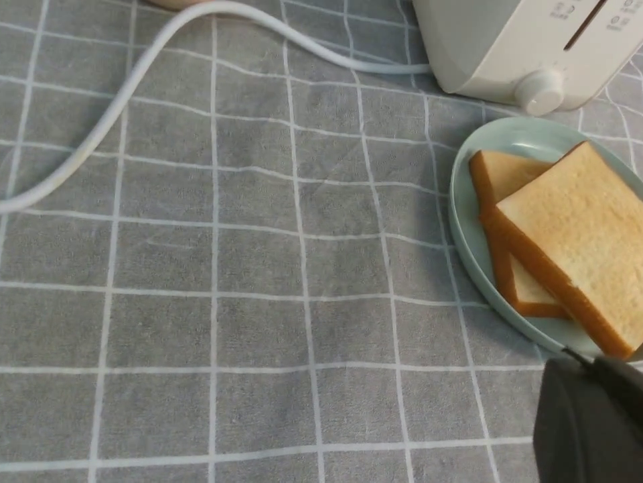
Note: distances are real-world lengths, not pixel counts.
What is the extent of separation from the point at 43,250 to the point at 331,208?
15.3 cm

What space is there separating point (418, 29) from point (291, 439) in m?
0.33

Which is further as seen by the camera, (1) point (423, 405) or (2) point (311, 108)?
(2) point (311, 108)

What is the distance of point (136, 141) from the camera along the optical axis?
0.32 meters

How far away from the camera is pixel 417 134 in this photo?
0.41m

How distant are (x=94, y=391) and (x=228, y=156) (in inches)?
5.77

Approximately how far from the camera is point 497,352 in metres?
0.35

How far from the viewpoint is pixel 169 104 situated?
13.53 inches

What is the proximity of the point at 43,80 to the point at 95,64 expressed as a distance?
30 mm

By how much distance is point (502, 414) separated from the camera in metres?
0.33

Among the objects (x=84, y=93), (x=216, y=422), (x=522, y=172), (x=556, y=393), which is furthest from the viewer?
(x=522, y=172)

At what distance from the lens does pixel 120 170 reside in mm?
309

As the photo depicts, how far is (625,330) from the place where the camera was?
13.39 inches

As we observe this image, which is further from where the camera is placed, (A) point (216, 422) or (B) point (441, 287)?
(B) point (441, 287)

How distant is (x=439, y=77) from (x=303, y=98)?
103mm

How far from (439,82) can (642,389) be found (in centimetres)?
35.4

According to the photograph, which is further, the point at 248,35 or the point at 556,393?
the point at 248,35

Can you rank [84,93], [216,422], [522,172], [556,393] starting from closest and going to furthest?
[556,393] < [216,422] < [84,93] < [522,172]

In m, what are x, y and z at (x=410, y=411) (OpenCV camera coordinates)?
(0.046, 0.087, 0.309)

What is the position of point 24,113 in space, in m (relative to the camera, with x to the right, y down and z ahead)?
(-0.145, -0.062, 0.304)

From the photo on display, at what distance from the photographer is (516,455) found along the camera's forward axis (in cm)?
32.1

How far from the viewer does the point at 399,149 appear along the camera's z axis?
39.6 cm

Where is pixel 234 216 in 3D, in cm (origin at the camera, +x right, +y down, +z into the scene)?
(-4.6, -1.3, 32.3)
